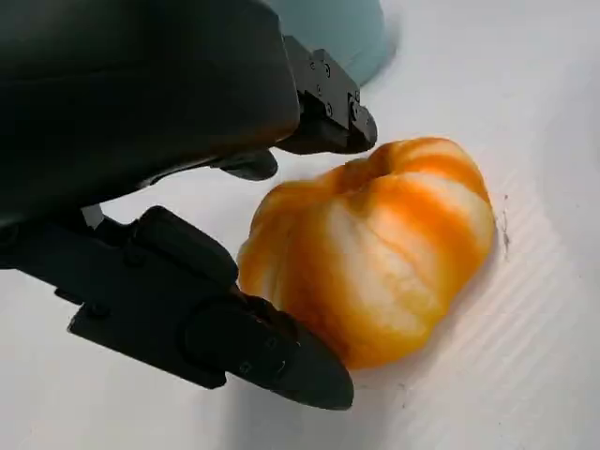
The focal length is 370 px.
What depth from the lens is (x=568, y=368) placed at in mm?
112

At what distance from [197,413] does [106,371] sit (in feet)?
0.289

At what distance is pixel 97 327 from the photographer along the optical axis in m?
0.076

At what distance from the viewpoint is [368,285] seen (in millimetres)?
114

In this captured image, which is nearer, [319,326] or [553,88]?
[319,326]

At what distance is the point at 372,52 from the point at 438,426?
0.208 m

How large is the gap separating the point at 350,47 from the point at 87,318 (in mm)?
207

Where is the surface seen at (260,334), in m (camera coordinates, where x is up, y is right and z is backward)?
(-0.026, -0.011, -0.090)

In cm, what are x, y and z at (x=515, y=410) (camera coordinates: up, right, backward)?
(-5.7, 6.5, -11.3)

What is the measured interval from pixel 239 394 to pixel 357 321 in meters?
0.085

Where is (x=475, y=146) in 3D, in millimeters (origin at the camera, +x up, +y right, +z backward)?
(39, 83, -179)

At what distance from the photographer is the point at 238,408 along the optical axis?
0.536ft

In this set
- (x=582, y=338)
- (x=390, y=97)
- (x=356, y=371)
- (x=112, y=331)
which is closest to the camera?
(x=112, y=331)

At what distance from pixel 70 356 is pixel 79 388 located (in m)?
0.034

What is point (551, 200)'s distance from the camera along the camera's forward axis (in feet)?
0.476

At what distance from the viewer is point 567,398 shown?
10.9cm

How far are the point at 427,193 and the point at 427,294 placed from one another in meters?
0.033

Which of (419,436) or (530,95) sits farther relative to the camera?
(530,95)

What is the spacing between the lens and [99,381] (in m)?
0.222

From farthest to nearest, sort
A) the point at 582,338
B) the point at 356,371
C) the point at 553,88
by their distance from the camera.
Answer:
the point at 553,88
the point at 356,371
the point at 582,338

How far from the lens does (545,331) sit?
0.397 feet

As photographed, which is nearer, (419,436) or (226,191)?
(419,436)

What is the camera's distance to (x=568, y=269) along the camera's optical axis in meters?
0.128
